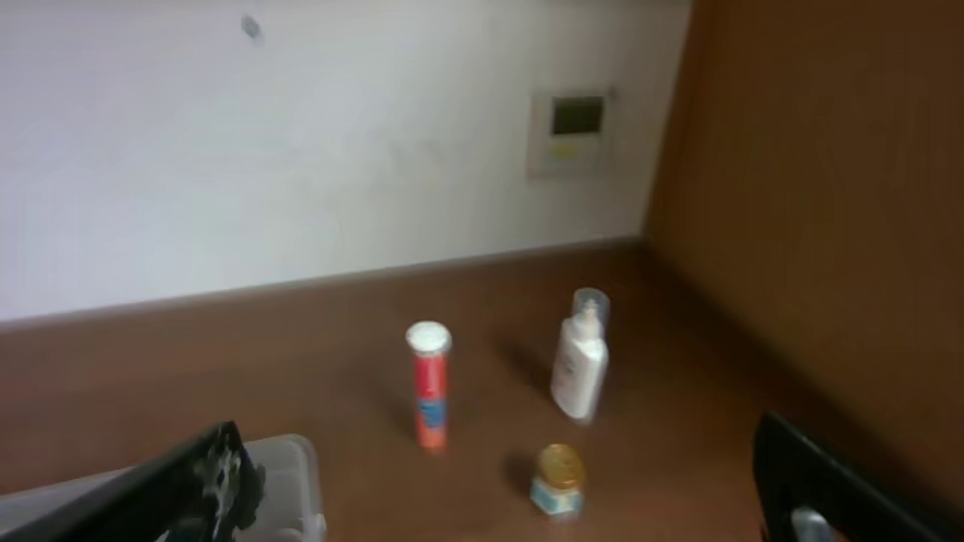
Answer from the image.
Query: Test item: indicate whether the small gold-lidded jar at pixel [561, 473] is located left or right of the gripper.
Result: right
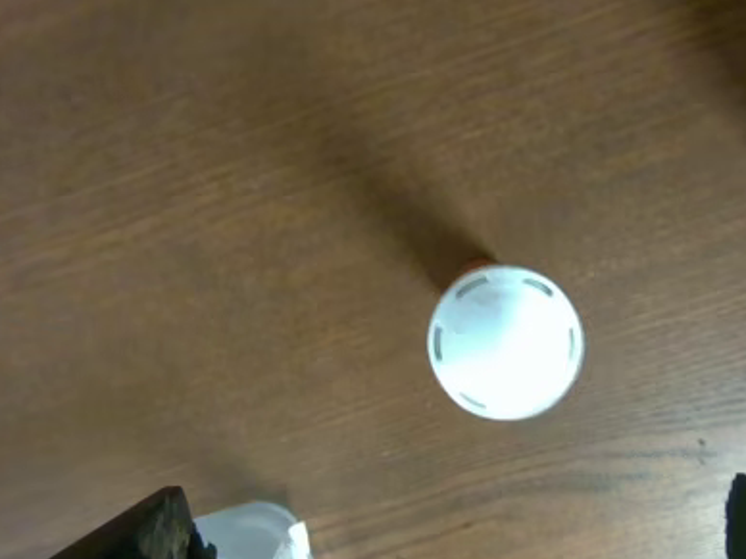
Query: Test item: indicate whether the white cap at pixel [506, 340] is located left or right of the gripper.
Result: right
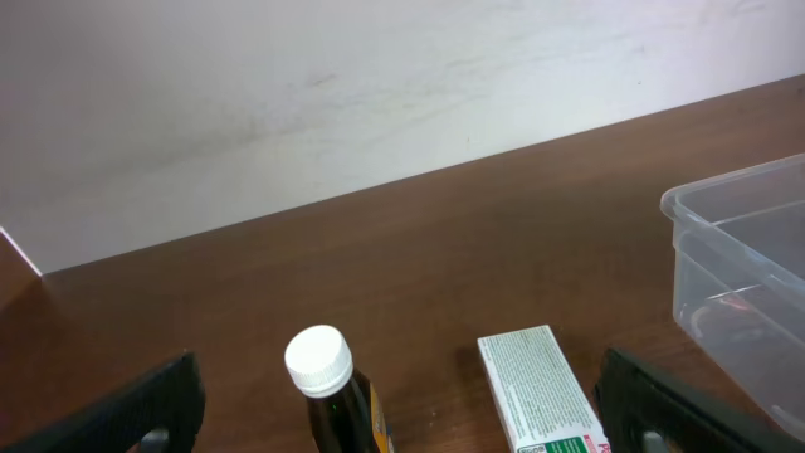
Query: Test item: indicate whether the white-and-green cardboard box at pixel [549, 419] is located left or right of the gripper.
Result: right
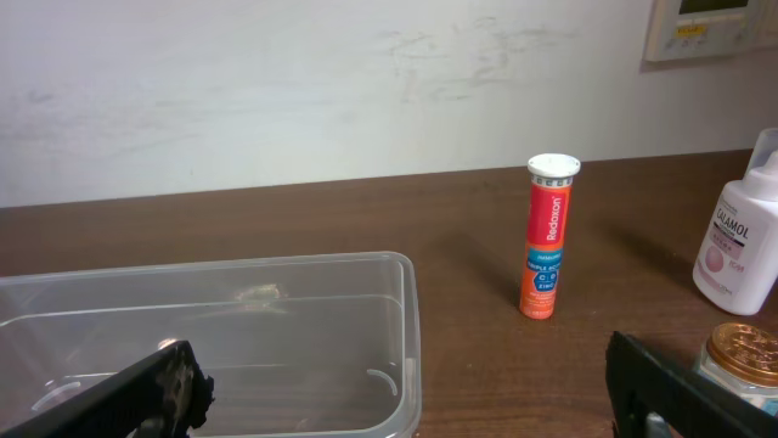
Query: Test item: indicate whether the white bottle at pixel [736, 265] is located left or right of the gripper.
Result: right
